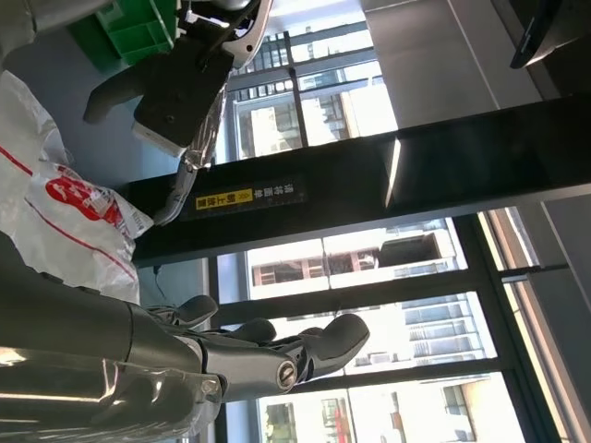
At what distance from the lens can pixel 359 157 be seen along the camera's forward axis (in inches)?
24.95

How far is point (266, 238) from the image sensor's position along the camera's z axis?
604 mm

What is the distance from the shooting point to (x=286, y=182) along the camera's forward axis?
637 mm

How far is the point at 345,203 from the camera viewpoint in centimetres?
60.8

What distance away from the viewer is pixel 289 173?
2.103ft

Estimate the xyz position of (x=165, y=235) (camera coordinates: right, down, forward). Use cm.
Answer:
(-21.1, 2.3, 62.9)

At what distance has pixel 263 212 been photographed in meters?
0.622

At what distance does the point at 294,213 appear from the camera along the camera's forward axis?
614 mm

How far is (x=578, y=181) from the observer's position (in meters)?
0.559

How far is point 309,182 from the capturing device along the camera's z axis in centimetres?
63.0
